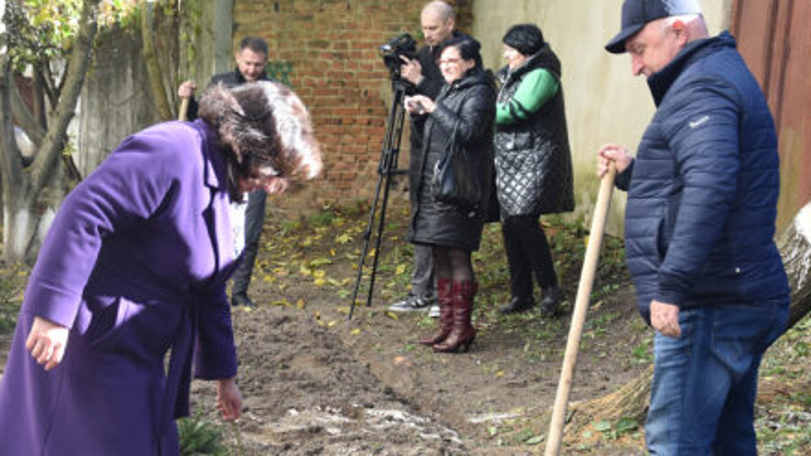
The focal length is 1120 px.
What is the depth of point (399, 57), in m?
7.86
